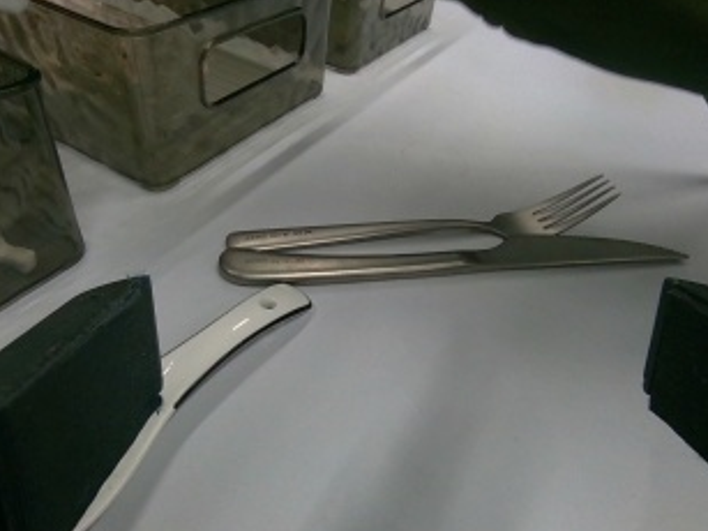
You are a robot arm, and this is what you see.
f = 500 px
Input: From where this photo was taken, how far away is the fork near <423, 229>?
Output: It's roughly 24.5 cm from the lens.
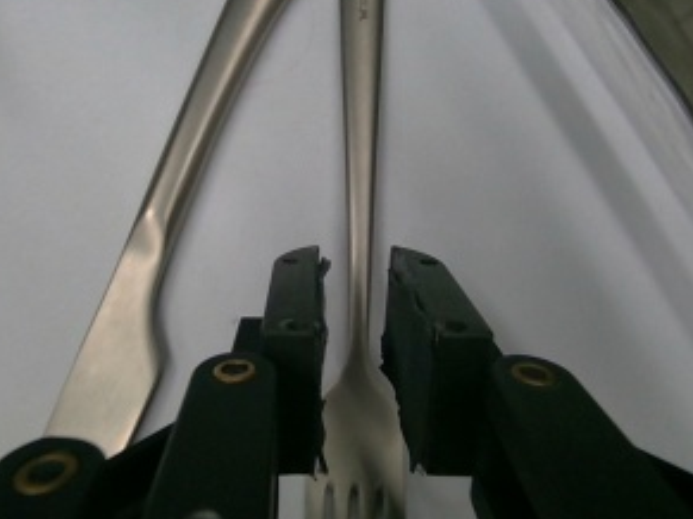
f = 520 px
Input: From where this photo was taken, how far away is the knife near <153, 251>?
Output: It's roughly 12.9 cm from the lens.
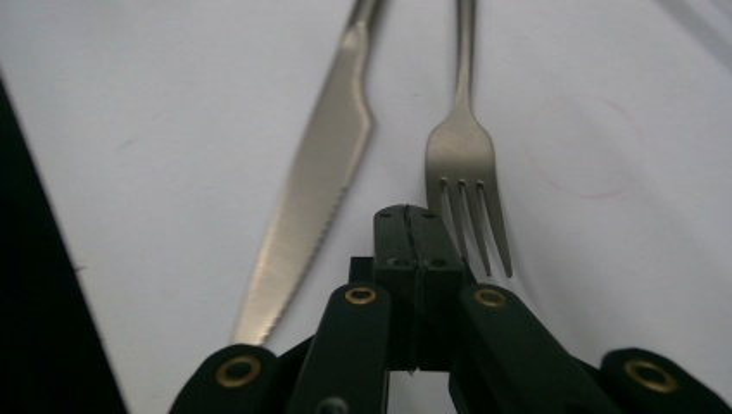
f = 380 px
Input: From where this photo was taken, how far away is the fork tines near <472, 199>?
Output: It's roughly 12.0 cm from the lens.
